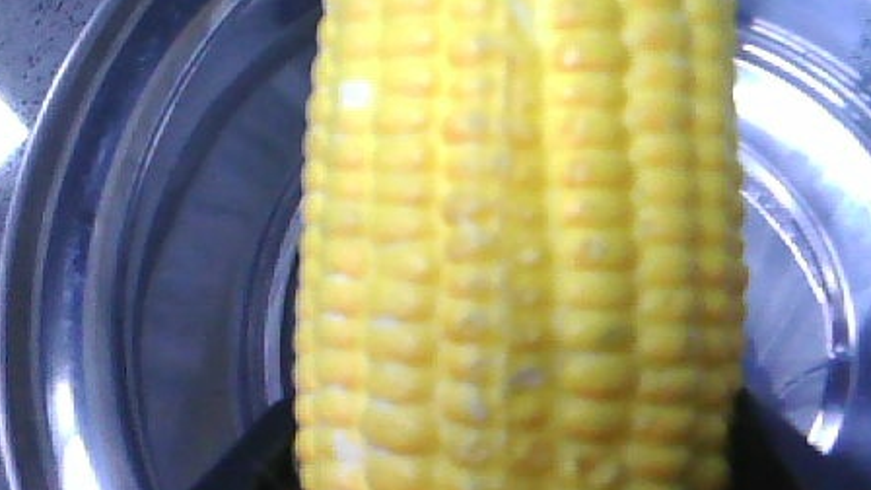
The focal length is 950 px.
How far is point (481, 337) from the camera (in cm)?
8.8
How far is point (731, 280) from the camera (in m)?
0.100
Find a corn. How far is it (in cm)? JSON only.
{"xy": [522, 310], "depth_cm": 8.9}
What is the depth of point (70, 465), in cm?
18.3
